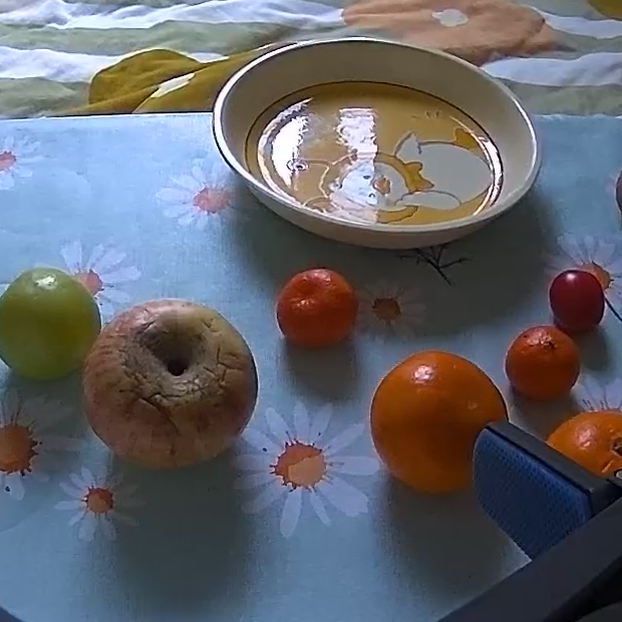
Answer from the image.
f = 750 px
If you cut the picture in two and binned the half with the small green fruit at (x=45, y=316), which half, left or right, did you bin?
left
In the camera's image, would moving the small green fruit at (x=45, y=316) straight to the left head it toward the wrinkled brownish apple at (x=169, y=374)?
no
